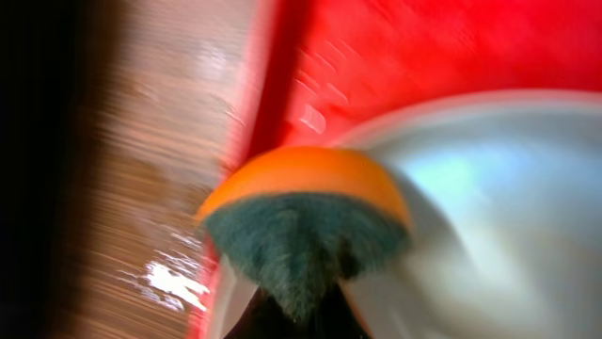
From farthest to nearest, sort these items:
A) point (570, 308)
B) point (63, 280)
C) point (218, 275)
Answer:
point (63, 280)
point (218, 275)
point (570, 308)

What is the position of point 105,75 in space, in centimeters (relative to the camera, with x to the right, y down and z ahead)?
(-9.6, -4.7, 14.9)

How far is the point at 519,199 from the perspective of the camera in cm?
9.6

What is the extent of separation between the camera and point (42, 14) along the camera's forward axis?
13.0 centimetres

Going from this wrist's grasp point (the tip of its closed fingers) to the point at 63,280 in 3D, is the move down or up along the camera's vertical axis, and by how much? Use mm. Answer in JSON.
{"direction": "down", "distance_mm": 24}

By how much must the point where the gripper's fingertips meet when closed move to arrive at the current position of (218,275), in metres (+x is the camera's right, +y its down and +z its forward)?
(-0.035, 0.012, 0.036)

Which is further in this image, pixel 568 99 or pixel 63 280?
pixel 63 280

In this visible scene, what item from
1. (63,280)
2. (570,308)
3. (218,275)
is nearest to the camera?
(570,308)

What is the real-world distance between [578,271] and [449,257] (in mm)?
36

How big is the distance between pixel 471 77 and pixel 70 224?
0.639 ft

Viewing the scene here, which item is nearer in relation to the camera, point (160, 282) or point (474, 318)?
point (474, 318)

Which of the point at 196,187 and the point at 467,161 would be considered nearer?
the point at 467,161

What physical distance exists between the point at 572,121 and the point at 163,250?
0.16 m

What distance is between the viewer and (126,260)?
14.7cm

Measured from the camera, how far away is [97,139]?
15.1cm

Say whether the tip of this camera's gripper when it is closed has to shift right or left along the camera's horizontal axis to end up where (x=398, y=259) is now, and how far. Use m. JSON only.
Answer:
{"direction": "right", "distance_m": 0.035}

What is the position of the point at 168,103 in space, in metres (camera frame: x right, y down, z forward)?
(-0.060, -0.031, 0.138)

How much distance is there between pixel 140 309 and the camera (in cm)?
14.5

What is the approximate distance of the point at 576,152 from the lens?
9.2 centimetres

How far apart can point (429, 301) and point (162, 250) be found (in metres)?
0.11

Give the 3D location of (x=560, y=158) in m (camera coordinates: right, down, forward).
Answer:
(0.079, -0.004, 0.093)

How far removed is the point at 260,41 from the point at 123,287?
0.13 metres

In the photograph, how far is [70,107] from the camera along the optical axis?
0.15m

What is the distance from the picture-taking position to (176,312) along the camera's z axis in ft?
0.46

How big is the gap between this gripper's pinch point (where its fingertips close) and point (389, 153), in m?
0.05

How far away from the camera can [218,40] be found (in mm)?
131

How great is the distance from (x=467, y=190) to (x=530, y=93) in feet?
0.12
